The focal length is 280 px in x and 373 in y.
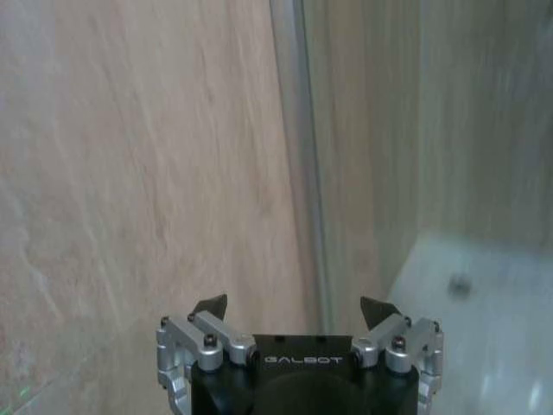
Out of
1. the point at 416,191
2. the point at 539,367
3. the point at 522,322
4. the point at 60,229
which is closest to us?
the point at 60,229

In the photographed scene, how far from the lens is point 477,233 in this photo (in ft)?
3.745

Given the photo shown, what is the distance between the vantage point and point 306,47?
464 mm

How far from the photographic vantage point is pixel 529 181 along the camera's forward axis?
3.239 feet

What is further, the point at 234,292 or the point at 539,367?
the point at 539,367

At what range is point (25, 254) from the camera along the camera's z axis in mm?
249

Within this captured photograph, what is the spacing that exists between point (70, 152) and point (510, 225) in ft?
4.341

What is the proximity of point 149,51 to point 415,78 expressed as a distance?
1.037m

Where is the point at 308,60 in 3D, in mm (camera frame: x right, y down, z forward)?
(50, -189, 468)

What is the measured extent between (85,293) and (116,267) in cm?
3.3

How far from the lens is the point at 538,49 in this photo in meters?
0.902

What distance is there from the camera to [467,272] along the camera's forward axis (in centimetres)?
113.5

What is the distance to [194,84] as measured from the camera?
1.176ft

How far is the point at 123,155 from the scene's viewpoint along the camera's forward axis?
30.2 cm

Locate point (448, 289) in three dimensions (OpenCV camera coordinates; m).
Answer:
(0.663, 0.230, 1.092)

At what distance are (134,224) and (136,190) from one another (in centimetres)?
2.9

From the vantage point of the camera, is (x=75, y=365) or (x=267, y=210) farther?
(x=267, y=210)

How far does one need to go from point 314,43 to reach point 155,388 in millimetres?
439

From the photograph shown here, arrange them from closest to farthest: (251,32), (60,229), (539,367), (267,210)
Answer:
(60,229)
(251,32)
(267,210)
(539,367)

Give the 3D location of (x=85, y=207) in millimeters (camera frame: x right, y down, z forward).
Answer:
(-194, -2, 279)

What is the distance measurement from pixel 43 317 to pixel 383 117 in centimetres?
85.3

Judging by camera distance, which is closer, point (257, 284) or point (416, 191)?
point (257, 284)

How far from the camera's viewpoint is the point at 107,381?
310 mm
